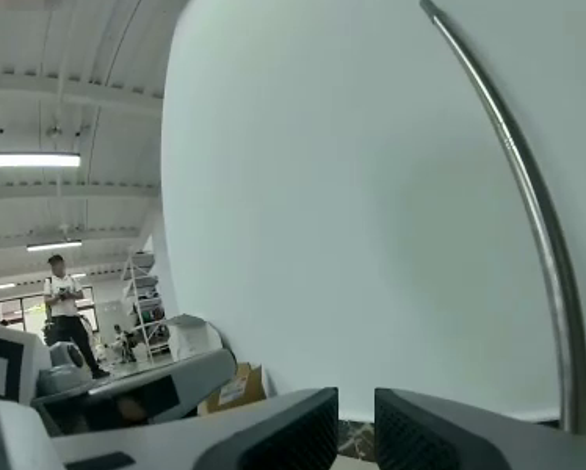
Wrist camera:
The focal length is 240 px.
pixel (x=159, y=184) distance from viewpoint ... 461.8 cm
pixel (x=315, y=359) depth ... 41.3 cm
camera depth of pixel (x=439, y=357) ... 25.2 cm
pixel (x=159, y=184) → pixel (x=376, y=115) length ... 516.6 cm
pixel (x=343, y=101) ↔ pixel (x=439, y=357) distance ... 42.7 cm
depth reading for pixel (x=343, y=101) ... 36.9 cm
